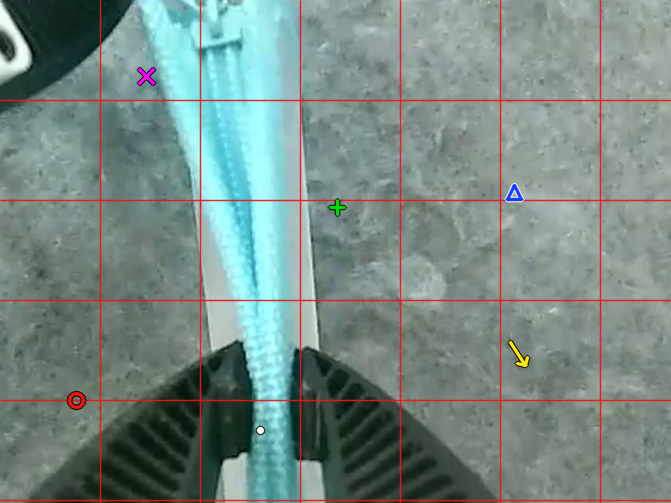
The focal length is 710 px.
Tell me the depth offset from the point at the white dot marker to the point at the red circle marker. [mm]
88mm
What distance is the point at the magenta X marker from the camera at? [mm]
222mm
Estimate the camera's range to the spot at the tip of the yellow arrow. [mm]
233mm
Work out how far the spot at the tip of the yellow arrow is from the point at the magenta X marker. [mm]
151mm
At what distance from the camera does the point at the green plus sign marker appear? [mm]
228mm
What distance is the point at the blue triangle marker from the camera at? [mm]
236mm
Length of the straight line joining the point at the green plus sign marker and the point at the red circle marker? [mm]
99mm
